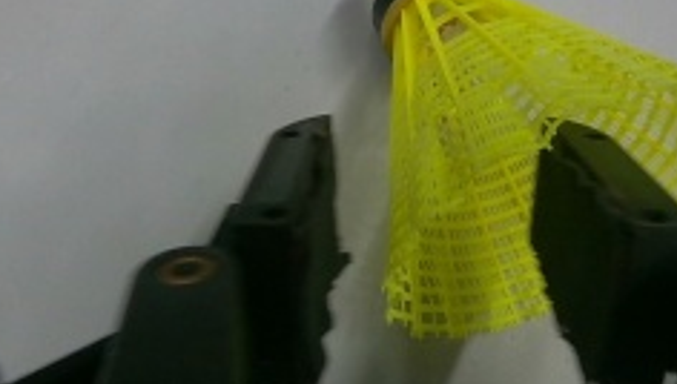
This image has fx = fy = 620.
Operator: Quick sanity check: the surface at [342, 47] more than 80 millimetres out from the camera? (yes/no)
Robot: yes
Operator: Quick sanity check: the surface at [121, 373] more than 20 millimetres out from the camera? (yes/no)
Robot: yes
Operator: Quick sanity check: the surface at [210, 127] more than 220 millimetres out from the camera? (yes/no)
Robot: no
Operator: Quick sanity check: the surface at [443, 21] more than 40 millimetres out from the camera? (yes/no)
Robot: yes
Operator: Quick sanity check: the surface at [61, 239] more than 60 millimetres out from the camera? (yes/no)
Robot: yes
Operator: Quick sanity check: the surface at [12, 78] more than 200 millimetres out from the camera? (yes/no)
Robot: no
